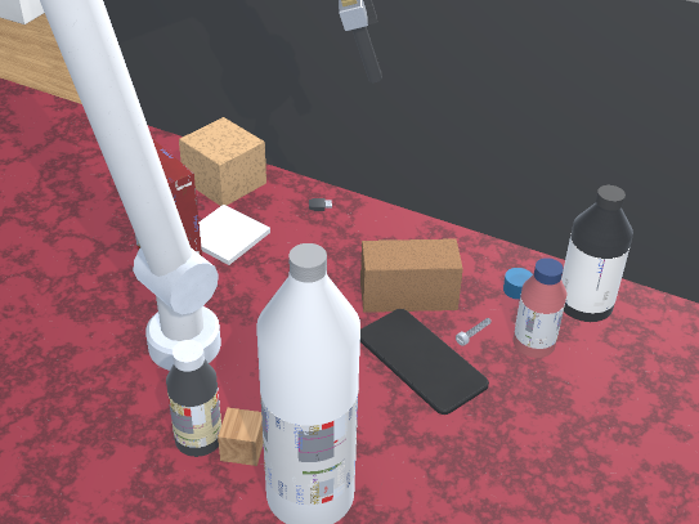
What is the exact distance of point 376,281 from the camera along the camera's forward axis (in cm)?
113.4

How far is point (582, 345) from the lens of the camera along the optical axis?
1133 millimetres

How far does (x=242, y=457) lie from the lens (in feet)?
3.24

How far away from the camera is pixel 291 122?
5.844 feet

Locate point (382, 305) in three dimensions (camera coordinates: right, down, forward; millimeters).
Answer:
(40, 52, 1161)

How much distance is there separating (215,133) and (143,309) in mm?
292

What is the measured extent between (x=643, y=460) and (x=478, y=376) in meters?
0.19

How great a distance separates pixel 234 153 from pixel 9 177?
1.106 ft

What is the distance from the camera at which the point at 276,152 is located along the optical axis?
1845mm

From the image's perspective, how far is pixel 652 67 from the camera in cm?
139.5

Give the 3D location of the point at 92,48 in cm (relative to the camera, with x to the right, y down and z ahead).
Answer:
(-21.4, -17.7, 79.4)

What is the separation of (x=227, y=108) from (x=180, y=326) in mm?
857

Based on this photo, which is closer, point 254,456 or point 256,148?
point 254,456

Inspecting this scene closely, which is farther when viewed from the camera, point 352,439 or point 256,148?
point 256,148

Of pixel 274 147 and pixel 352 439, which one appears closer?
pixel 352 439

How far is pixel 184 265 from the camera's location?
3.296 feet

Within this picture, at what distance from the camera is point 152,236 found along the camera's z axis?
96.2cm
